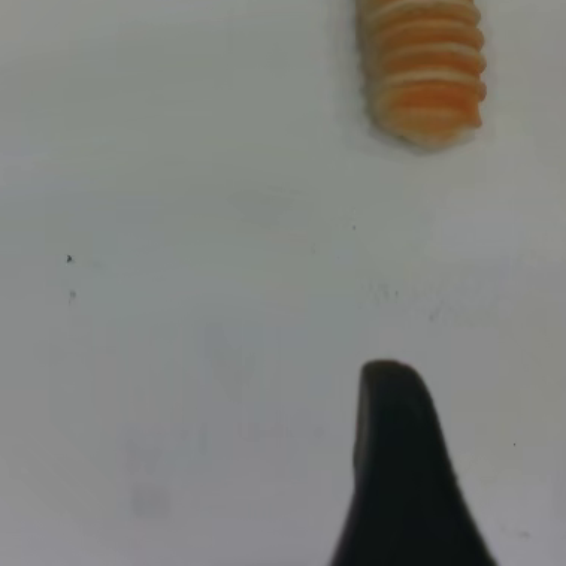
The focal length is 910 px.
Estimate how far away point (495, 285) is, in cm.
47.2
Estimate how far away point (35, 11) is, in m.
0.560
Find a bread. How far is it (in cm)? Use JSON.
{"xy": [418, 35], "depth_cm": 48.6}
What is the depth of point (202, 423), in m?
0.455
